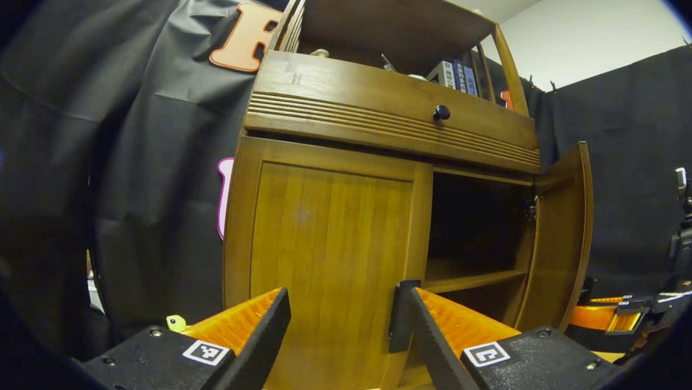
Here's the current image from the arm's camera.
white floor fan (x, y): no white floor fan in this image
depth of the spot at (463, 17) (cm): 51
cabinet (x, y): (391, 116)
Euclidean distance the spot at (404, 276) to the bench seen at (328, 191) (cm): not in frame
